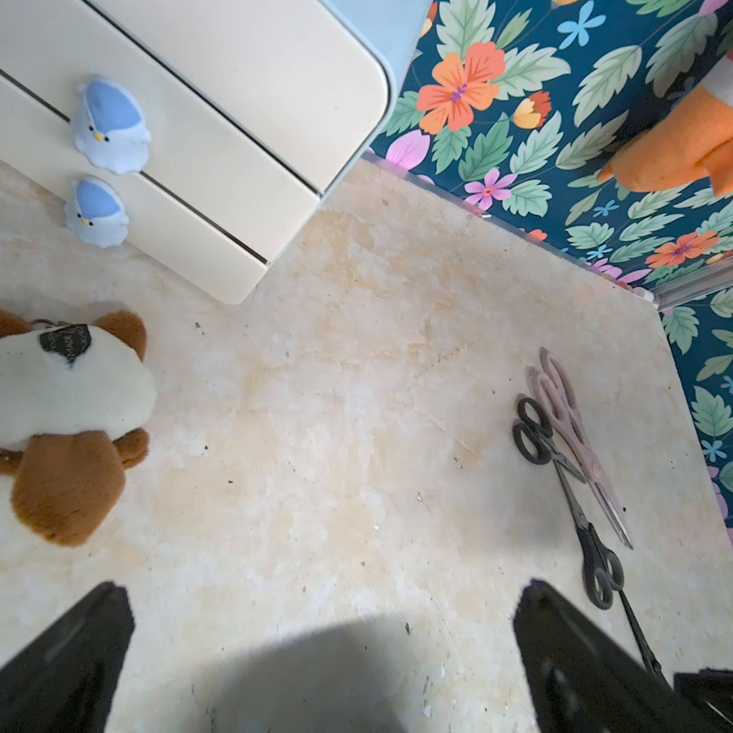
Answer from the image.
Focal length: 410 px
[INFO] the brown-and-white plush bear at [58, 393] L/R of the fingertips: Left
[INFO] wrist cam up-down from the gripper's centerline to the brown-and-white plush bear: 3 millimeters up
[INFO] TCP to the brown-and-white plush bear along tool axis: 85 millimeters
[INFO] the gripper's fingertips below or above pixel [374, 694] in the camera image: Above
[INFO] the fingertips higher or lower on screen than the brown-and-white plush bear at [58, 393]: Lower
